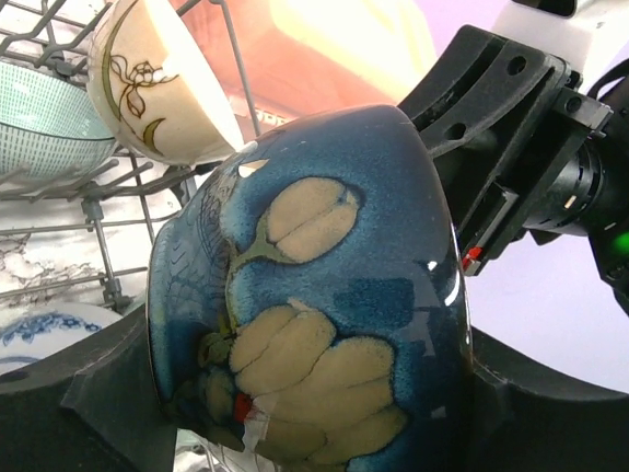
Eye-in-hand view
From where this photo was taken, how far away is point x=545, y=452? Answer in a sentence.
Looking through the camera, point x=545, y=452 is about 2.2 inches away.
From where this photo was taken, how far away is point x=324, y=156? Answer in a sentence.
Looking through the camera, point x=324, y=156 is about 3.7 inches away.
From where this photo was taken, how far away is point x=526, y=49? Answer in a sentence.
Looking through the camera, point x=526, y=49 is about 6.3 inches away.
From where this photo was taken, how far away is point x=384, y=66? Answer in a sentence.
Looking through the camera, point x=384, y=66 is about 17.1 inches away.
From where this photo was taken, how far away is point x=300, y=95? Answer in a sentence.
Looking through the camera, point x=300, y=95 is about 16.4 inches away.
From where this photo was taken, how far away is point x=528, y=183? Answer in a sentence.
Looking through the camera, point x=528, y=183 is about 7.0 inches away.
